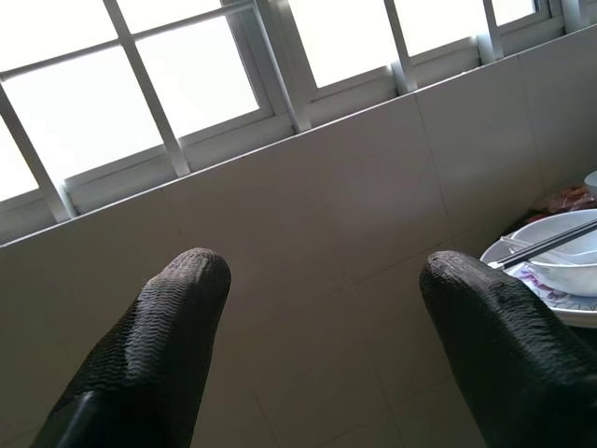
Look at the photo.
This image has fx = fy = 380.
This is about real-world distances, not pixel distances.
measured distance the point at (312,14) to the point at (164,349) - 23.9 inches
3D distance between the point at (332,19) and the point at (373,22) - 2.7 inches
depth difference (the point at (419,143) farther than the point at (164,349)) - 19.0 inches
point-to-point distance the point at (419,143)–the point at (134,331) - 21.2 inches
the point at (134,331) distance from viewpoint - 2.6 inches
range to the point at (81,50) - 19.4 inches
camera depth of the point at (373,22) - 23.4 inches
